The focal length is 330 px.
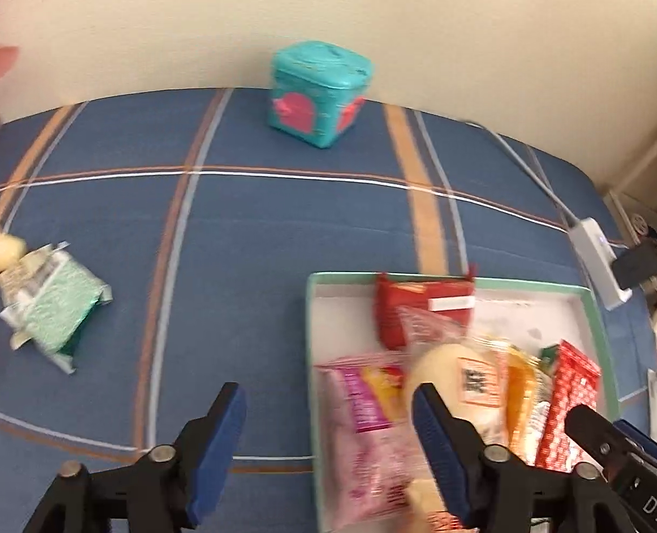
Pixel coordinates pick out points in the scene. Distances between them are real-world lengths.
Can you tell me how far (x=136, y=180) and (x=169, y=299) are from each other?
0.126 meters

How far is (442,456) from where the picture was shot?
76 mm

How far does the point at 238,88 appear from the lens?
352 millimetres

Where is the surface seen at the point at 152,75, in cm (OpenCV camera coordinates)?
(-21.1, -24.2, 31.5)

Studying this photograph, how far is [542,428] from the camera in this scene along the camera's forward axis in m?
0.170

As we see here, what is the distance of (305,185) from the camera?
0.927 ft

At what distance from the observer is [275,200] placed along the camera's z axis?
26.8 cm

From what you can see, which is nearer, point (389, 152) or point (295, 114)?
point (295, 114)

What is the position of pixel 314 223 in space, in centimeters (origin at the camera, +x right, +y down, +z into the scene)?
(-1.1, -3.4, 26.3)

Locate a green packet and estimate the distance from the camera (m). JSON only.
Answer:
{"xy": [59, 306], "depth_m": 0.164}

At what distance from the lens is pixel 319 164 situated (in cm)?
30.1

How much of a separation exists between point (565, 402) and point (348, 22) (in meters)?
0.417

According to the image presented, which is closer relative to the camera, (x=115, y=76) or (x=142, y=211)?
(x=142, y=211)

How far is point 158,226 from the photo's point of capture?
0.774 feet

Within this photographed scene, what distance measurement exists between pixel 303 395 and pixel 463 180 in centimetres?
27.5

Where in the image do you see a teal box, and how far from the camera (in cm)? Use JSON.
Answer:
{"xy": [320, 91], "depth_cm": 25.8}

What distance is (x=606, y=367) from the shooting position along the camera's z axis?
23.3 cm

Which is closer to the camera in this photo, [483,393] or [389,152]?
[483,393]

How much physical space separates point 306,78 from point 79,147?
25.0 centimetres
